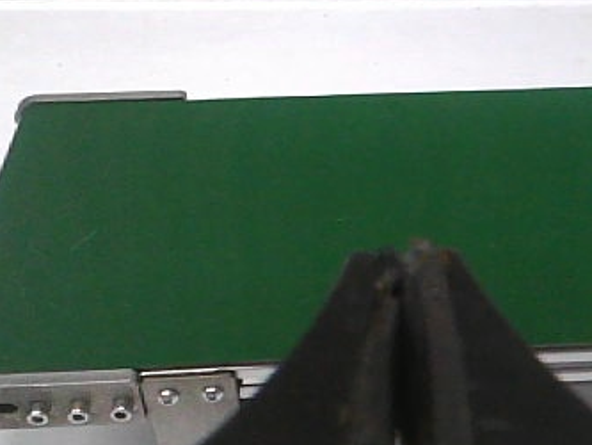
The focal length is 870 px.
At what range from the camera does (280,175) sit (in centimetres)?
39.3

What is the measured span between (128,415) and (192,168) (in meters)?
0.113

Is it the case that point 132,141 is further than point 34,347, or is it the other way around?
point 132,141

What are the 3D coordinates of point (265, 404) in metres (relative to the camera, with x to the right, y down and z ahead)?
(-0.003, 0.016, 0.083)

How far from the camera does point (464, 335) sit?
0.093 meters

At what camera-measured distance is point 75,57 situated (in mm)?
568

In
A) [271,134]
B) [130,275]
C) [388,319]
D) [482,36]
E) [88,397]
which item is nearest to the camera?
[388,319]

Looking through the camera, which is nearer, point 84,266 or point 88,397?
point 88,397

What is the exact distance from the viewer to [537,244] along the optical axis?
356 mm

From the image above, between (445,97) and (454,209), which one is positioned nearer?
(454,209)

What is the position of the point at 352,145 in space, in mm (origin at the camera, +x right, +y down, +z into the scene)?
(26, -35, 403)

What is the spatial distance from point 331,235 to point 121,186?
0.097 metres

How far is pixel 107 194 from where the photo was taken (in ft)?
1.283

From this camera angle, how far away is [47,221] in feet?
1.256

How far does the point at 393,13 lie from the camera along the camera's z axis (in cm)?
59.1

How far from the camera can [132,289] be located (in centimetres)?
35.5

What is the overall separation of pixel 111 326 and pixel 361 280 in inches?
9.88

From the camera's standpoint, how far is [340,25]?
58.2 centimetres

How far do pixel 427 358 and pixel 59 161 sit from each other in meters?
0.336

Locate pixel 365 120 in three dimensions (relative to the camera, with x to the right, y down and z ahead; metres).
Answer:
(0.033, -0.049, 0.415)

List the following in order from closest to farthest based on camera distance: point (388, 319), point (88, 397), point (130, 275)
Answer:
point (388, 319) → point (88, 397) → point (130, 275)

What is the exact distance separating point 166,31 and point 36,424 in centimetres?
31.7

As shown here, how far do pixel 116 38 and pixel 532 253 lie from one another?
1.118 feet
